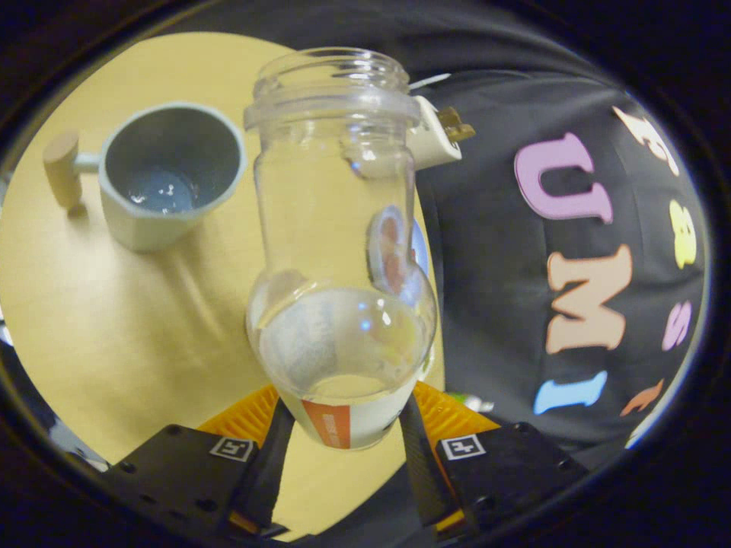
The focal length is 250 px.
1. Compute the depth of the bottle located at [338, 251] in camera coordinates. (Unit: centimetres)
approx. 6.5 cm
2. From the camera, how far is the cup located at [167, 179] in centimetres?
approx. 17.4 cm
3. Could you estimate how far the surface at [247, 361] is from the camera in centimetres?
approx. 23.8 cm
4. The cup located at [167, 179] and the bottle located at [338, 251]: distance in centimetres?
approx. 24.3 cm
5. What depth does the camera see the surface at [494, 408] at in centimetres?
approx. 71.4 cm
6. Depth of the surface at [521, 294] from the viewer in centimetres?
approx. 66.2 cm
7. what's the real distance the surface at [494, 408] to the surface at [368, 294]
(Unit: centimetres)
approx. 98.8 cm
